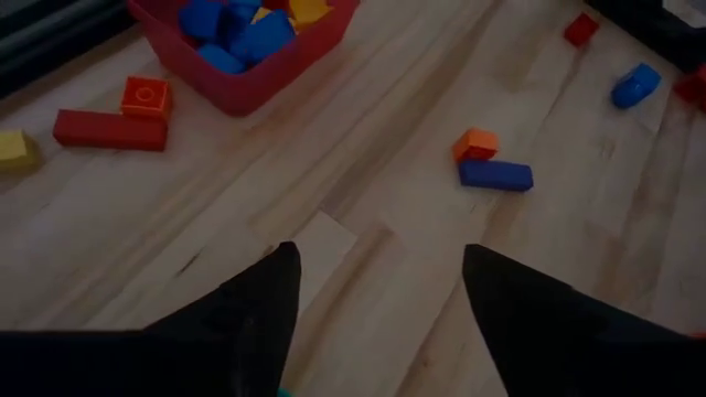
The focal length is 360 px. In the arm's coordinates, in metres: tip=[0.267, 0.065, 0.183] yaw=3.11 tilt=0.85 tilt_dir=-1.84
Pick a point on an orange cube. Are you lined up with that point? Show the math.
Orange cube: at (477, 143)
Spot straight below the gripper: (306, 334)
Gap right in the image ≈ 0.148 m
Gap up in the image ≈ 0.172 m
Image right, in the arm's axes = (cos(yaw), sin(yaw)) = (cos(3.11), sin(3.11)) = (-1.000, 0.032)
Image up, in the arm's axes = (-sin(yaw), cos(yaw)) = (-0.032, -1.000)
Move = gap right × image right + gap up × image up = 0.148 × (-1.000, 0.032) + 0.172 × (-0.032, -1.000) = (-0.154, -0.167) m
Target = tip + move = (0.267, 0.065) + (-0.154, -0.167) = (0.113, -0.102) m
Distance to move = √((-0.154)² + (-0.167)²) = 0.227 m
Lined up (within 0.02 m)? 0.227 ≥ 0.02, so no
